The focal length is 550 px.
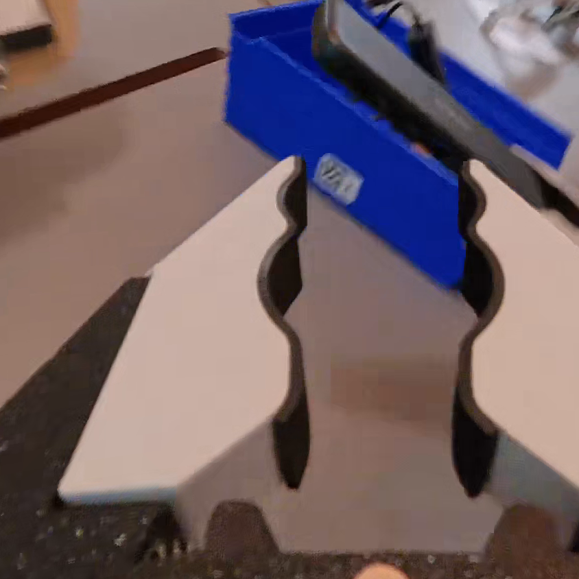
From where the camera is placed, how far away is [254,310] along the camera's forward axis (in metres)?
0.09

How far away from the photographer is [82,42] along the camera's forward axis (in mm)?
537

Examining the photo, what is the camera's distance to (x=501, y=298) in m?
0.09

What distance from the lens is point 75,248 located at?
39.4 centimetres

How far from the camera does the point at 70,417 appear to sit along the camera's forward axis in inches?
3.13

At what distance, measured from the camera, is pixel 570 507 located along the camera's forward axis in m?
0.06

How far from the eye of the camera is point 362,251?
46.5cm

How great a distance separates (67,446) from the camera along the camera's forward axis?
0.08 meters
